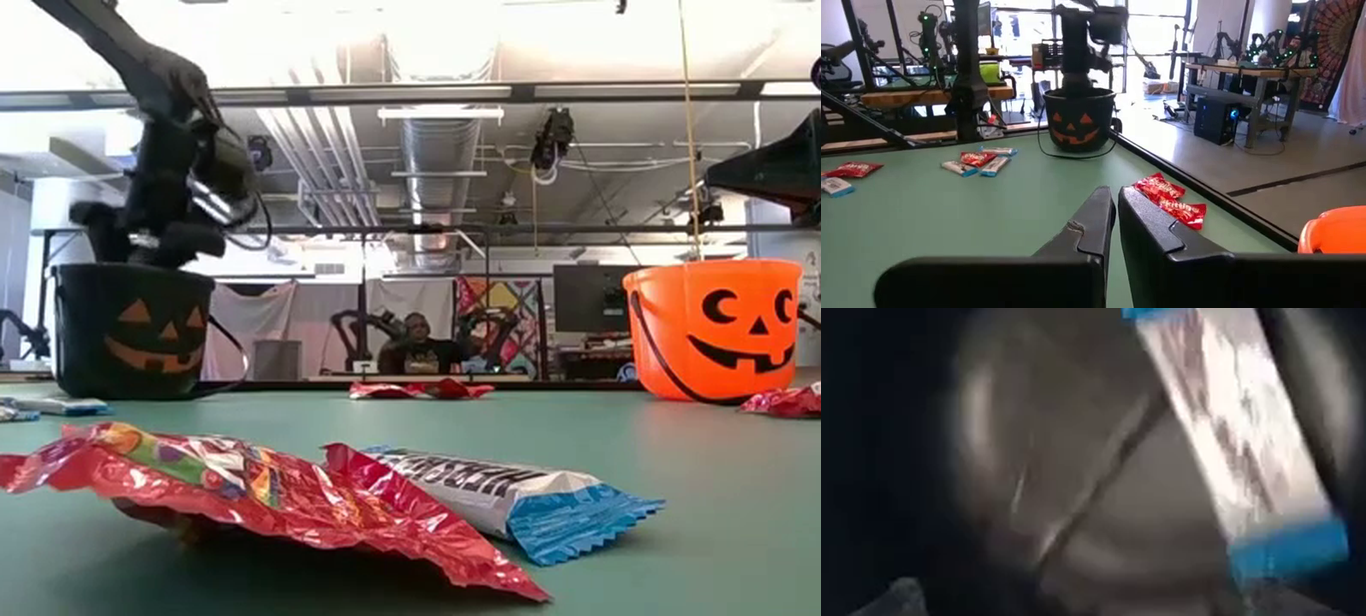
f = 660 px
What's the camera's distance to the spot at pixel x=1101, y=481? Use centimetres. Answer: 20.7 cm, roughly.
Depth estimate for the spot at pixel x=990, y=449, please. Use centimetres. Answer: Looks like 21.0 cm.
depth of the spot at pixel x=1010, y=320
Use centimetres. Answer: Depth: 19.9 cm.
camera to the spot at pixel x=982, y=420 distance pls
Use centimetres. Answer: Roughly 20.8 cm.
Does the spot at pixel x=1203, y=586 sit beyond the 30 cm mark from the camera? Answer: nope
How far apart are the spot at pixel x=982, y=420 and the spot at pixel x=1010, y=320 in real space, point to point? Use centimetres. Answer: ~3.2 cm
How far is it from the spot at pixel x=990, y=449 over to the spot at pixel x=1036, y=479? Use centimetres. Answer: Looks like 1.8 cm.
